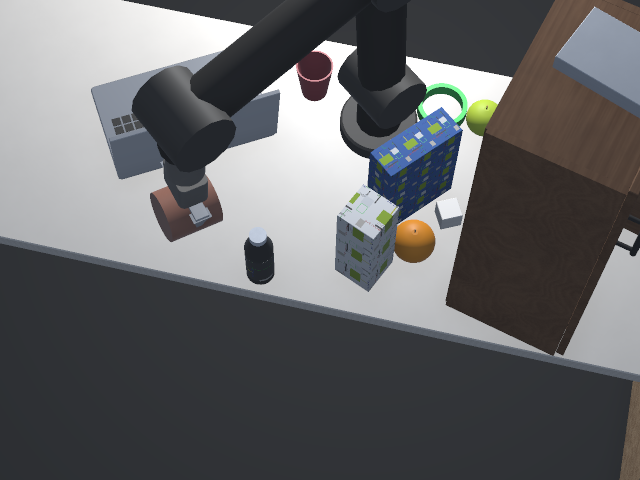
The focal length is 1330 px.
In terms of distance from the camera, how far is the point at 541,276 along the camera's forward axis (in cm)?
205.5

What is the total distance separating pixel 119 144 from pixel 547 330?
2.579 ft

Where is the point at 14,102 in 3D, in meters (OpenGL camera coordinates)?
(-0.574, 0.258, -2.491)

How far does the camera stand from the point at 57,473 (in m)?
2.923

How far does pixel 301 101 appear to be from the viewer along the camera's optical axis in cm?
249.7

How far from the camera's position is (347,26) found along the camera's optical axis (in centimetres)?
345.9

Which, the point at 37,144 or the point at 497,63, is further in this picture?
the point at 497,63

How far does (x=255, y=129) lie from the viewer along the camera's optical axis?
2.403m

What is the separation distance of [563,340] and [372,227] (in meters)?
0.381

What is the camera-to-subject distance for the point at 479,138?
246.4 centimetres

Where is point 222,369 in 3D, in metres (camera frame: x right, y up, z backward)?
(-0.223, -0.296, -3.034)

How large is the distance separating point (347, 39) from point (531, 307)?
1.453 meters

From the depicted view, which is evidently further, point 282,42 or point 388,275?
point 388,275

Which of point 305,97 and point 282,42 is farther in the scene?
point 305,97

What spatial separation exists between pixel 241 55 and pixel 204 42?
622 millimetres

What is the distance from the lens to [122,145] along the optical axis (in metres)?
2.266

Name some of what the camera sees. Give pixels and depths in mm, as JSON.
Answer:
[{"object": "bottle", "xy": [259, 257], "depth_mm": 2234}, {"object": "block", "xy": [448, 213], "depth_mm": 2351}]

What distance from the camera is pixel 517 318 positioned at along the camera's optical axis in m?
2.219
